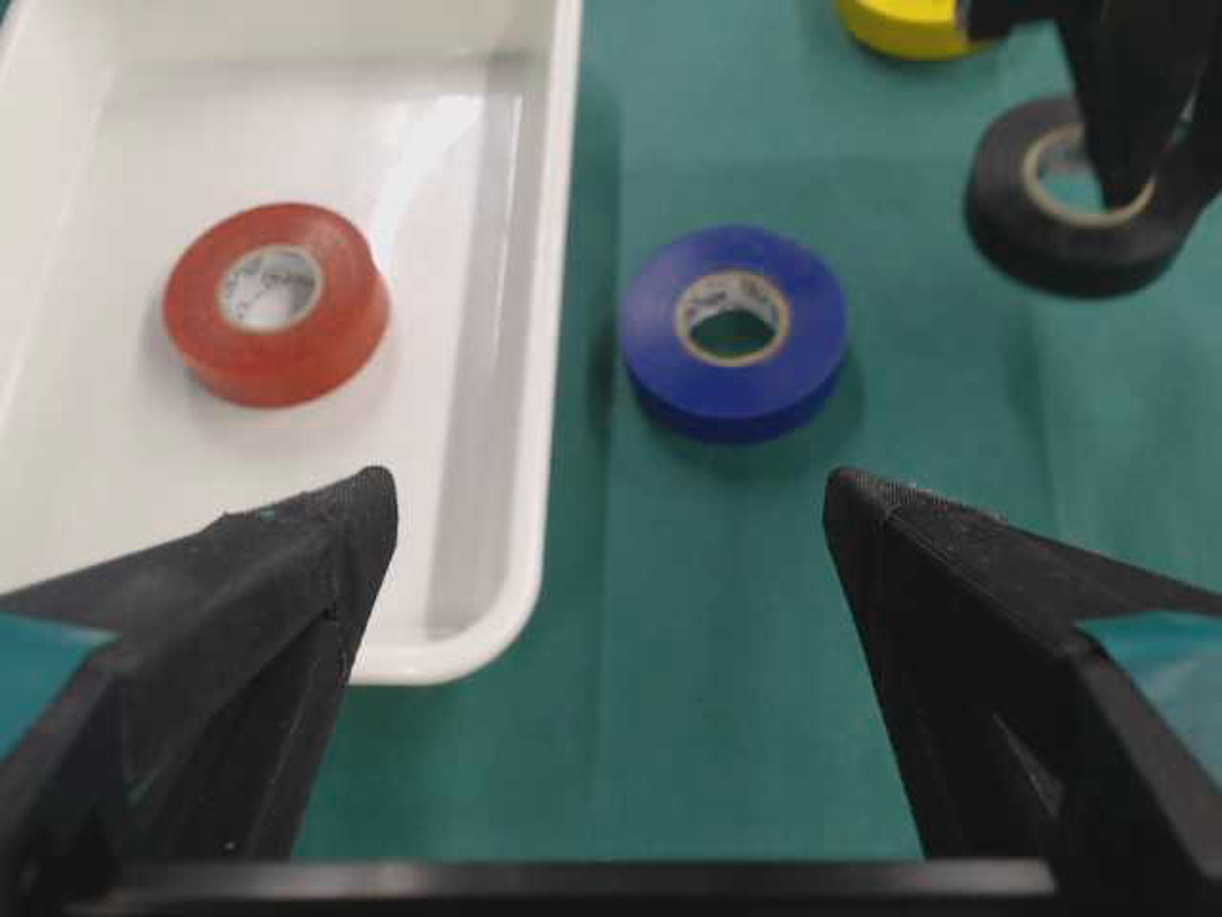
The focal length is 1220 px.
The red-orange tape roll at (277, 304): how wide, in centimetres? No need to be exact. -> about 7 cm
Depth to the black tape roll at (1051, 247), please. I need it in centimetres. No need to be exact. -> about 32 cm
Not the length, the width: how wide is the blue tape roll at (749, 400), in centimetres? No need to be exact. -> about 7 cm
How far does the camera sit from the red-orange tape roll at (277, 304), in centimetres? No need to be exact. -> about 43 cm
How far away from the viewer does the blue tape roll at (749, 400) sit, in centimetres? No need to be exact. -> about 38 cm
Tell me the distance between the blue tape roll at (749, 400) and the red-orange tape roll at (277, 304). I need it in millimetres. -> about 172 mm
